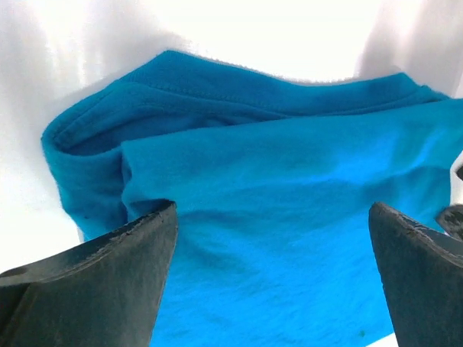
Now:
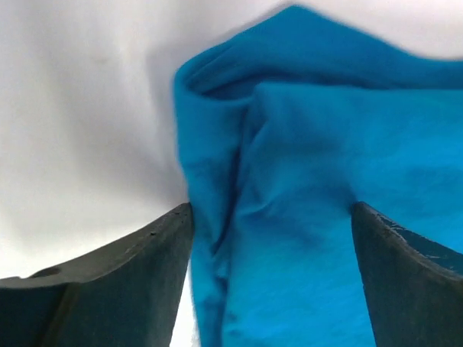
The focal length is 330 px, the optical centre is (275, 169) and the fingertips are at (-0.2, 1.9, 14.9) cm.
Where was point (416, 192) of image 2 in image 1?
[304, 207]
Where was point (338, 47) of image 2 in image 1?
[218, 83]
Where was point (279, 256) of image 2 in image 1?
[178, 276]
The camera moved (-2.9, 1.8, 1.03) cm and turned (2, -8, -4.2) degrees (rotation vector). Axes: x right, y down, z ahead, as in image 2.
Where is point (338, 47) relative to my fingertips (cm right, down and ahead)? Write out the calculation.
Match in image 1: (218, 83)
Lens distortion: small
Corrected for the turn = (218, 83) rotated by (-2, 8, 4.2) degrees = (271, 94)
Shift in x = 271 - 338 = -67 px
Pixels from centre = 271 - 275 = -4 px
Depth = (focal length * move right - pixels from centre * move ahead) / shift = (330 * (-2.9) - (-4) * 1.03) / (-67) = (-957 - (-4.12)) / (-67) = -952.88 / (-67) = 14.2 cm
Right of the camera = (x - centre x) * depth / focal length = (338 - 275) * 14.2 / 330 = 2.7 cm
Down from the camera = (y - centre y) * depth / focal length = (47 - 169) * 14.2 / 330 = -5.2 cm
Offset = (right, down, depth) - fingertips = (2.7, -5.2, 14.2) - (-0.2, 1.9, 14.9) = (2.9, -7.1, -0.7) cm
Is that point where the fingertips would close? no
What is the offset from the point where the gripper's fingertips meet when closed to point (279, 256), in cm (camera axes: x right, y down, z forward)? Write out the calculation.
Match in image 1: (178, 276)
Lens distortion: small
Corrected for the turn = (178, 276) rotated by (-2, 8, 4.2) degrees = (218, 280)
Shift in x = 218 - 279 = -61 px
Pixels from centre = 218 - 275 = -57 px
Depth = (focal length * move right - pixels from centre * move ahead) / shift = (330 * (-2.9) - (-57) * 1.03) / (-61) = (-957 - (-58.71)) / (-61) = -898.29 / (-61) = 14.7 cm
Right of the camera = (x - centre x) * depth / focal length = (279 - 275) * 14.7 / 330 = 0.2 cm
Down from the camera = (y - centre y) * depth / focal length = (256 - 169) * 14.7 / 330 = 3.9 cm
Offset = (right, down, depth) - fingertips = (0.2, 3.9, 14.7) - (-0.2, 1.9, 14.9) = (0.4, 2.0, -0.2) cm
Is that point where the fingertips would close? maybe
